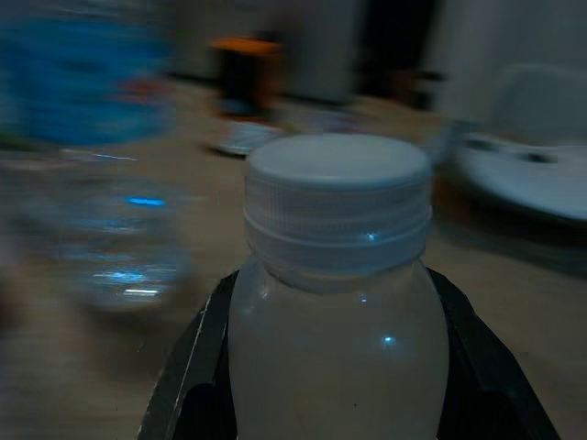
### What's the depth to the point at (176, 427)?
1: 5.8 centimetres
2: 10.1 centimetres
1

### Is the white cap located at (338, 202) more distant from the camera than 3 centimetres?
1: No
2: Yes
2

### Depth to the point at (317, 330), please.
1: 3.0 centimetres
2: 14.2 centimetres
3: 6.6 centimetres
3

### How far away does the point at (308, 219) sit from the point where this was shot?
1: 4.1 centimetres
2: 8.3 centimetres
3: 5.8 centimetres
3

### Is the point at (337, 302) less than 8 centimetres from the camera?
1: No
2: Yes
2

### The point at (303, 330) is how far from the camera?
1: 59.9 centimetres
2: 28.7 centimetres
3: 13.8 centimetres
4: 6.6 centimetres
4

